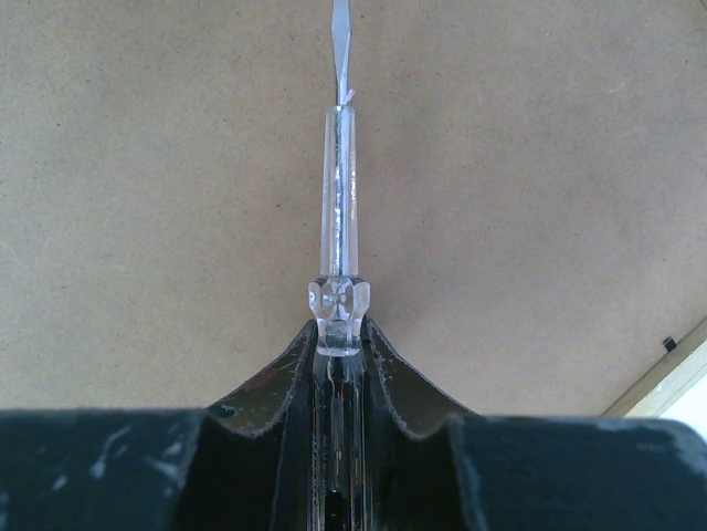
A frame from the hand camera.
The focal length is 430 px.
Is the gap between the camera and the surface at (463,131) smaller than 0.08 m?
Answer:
no
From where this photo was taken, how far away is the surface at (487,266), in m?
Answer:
approx. 0.157 m
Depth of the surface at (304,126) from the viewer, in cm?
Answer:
approx. 13.3 cm
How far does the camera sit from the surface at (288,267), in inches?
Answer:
approx. 5.8 in
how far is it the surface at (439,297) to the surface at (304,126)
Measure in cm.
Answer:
approx. 7.6 cm
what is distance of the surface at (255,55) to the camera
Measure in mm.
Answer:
approx. 124 mm
